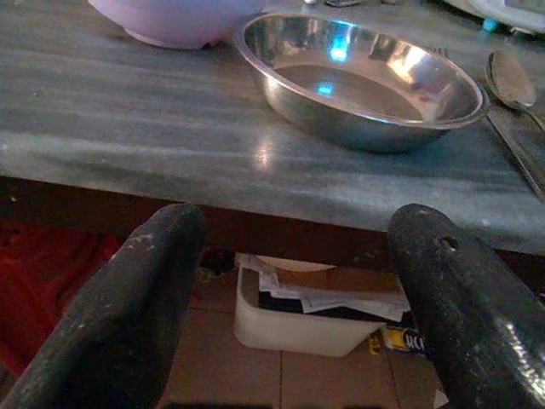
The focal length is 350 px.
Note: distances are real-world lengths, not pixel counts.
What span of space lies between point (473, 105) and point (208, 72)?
0.154 meters

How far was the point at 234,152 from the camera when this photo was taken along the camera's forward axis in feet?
0.525

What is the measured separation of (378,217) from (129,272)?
4.73 inches

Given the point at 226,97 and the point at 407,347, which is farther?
the point at 407,347

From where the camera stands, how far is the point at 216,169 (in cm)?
14.9

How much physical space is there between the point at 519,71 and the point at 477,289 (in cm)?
29.1

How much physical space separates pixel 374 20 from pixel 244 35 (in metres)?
0.258

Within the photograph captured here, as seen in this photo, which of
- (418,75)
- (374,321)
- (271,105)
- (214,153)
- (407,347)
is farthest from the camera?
(407,347)

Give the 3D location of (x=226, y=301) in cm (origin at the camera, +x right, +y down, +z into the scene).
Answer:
(-12.5, 24.1, 87.2)

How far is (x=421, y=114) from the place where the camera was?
215 mm

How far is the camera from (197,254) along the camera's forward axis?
0.095 meters

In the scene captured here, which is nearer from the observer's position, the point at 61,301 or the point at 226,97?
the point at 226,97

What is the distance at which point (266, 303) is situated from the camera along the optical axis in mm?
626

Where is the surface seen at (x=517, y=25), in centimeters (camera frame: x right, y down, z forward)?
(31.7, -23.8, 45.2)

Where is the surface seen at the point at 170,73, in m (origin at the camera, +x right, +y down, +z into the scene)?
(-0.061, -0.077, 0.201)

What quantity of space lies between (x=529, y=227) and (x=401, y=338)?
0.744 m

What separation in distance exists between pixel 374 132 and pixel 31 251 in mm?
393

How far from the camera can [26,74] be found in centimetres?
17.4

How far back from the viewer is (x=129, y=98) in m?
0.175

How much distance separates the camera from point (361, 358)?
2.779 feet

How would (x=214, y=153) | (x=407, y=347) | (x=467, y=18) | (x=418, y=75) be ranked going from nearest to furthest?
(x=214, y=153)
(x=418, y=75)
(x=467, y=18)
(x=407, y=347)

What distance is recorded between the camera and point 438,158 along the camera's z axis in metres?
0.192

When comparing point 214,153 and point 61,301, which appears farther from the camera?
point 61,301
